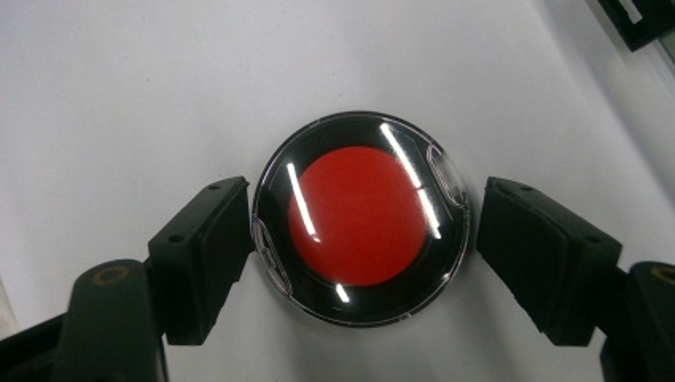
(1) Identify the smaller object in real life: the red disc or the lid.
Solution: The red disc.
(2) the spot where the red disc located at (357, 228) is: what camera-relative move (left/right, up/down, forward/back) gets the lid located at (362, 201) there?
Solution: 0.1 inches to the left, 0.3 inches down, 0.0 inches back.
